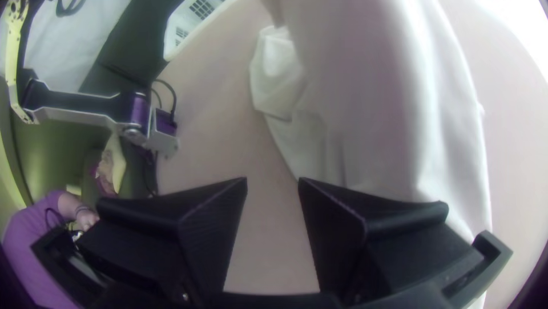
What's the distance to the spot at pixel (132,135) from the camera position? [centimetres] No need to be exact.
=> 29 cm
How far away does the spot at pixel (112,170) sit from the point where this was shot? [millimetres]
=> 1390 mm
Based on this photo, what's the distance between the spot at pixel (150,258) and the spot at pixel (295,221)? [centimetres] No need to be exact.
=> 20 cm
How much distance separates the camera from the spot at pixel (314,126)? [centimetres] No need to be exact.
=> 24 cm
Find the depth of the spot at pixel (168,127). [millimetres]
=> 359 mm
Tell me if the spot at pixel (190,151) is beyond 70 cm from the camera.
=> no
